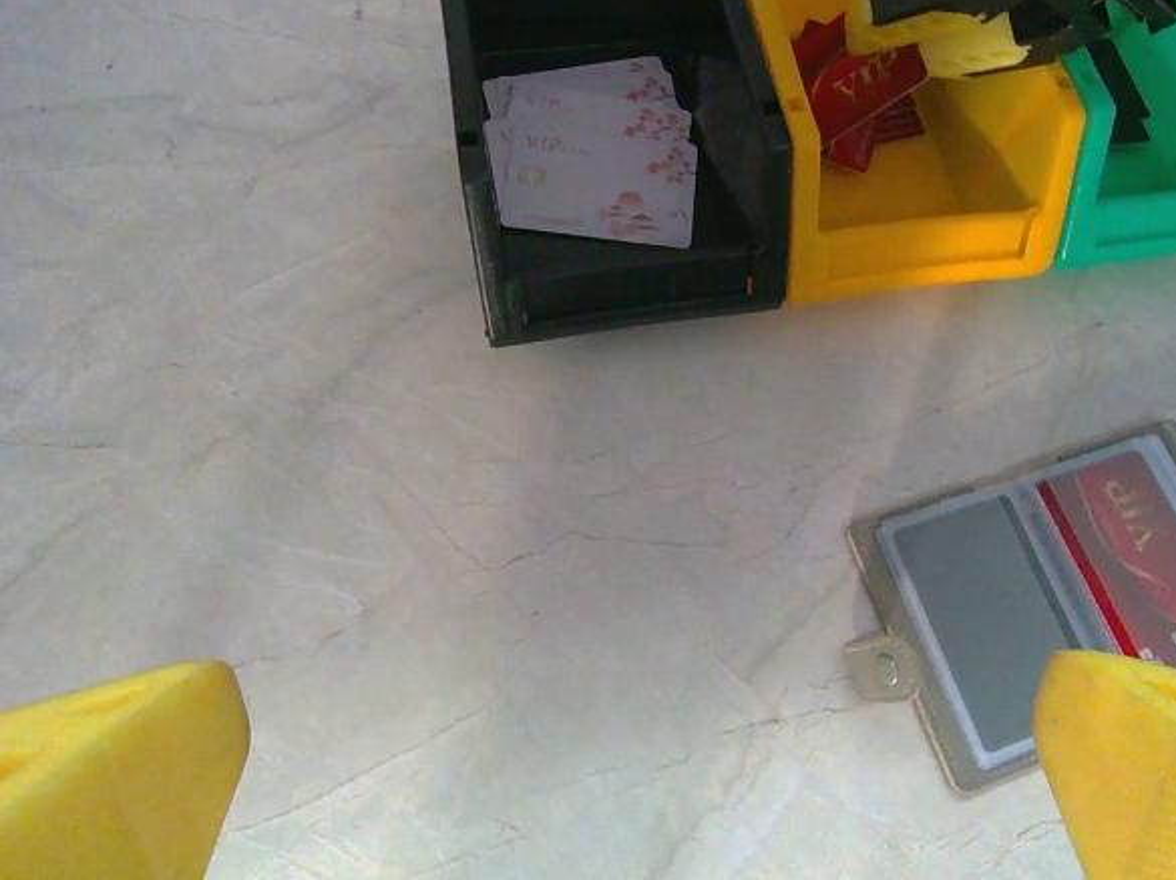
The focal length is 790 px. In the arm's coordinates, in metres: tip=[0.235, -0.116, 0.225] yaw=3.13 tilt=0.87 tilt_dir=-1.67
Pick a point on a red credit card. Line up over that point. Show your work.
Red credit card: pixel (1146, 559)
Where the gripper would land: (570, 730)
Gap right in the picture ≈ 0.228 m
Gap up in the picture ≈ 0.062 m
Picture right, in the arm's axes = (cos(yaw), sin(yaw)) = (cos(3.13), sin(3.13)) = (-1.000, 0.012)
Picture up, in the arm's axes = (-sin(yaw), cos(yaw)) = (-0.012, -1.000)
Move = gap right × picture right + gap up × picture up = 0.228 × (-1.000, 0.012) + 0.062 × (-0.012, -1.000) = (-0.229, -0.059) m
New position = tip + move = (0.235, -0.116) + (-0.229, -0.059) = (0.006, -0.175) m
Length of the move = √((-0.229)² + (-0.059)²) = 0.236 m
Lined up already (within 0.02 m)? 0.236 ≥ 0.02, so no
